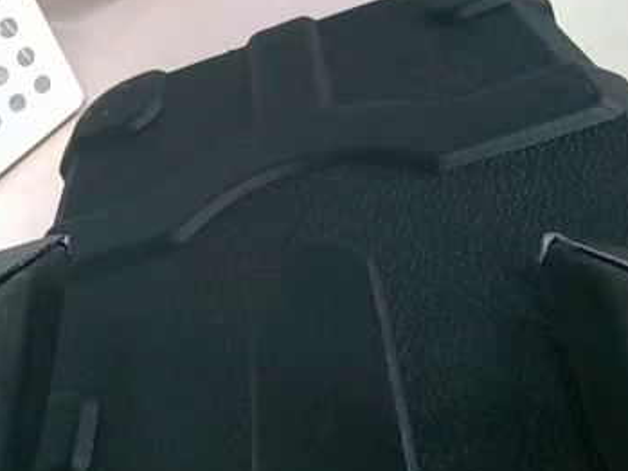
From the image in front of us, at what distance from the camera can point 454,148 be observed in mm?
131

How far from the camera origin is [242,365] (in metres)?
0.11

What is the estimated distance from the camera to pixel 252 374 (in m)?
0.11

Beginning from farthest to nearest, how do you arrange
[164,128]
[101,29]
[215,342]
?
[101,29], [164,128], [215,342]

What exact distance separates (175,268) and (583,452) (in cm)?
7.4

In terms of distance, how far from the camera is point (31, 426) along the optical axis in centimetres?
8.4

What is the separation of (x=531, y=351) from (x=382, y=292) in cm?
2.4

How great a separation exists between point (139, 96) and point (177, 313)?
8.3cm

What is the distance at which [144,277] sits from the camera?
0.13 meters

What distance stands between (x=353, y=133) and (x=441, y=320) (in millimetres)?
52

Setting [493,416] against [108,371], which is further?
[108,371]

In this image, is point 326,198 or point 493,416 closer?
point 493,416

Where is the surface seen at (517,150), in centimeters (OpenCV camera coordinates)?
(3.6, -1.5, 12.8)

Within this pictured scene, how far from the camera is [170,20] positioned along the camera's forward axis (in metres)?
0.35

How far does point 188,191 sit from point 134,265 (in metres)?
0.02

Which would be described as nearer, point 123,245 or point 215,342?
point 215,342

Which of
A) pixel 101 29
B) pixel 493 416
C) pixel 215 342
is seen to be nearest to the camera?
pixel 493 416

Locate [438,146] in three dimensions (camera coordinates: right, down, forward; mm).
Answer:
(23, -16, 132)

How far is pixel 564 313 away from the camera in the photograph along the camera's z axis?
3.83 inches

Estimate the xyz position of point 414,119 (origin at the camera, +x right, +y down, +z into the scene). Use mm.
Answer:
(20, -23, 142)

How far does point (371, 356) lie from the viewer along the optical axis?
0.10m

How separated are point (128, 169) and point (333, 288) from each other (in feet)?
0.23

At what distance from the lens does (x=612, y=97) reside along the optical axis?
0.13 m
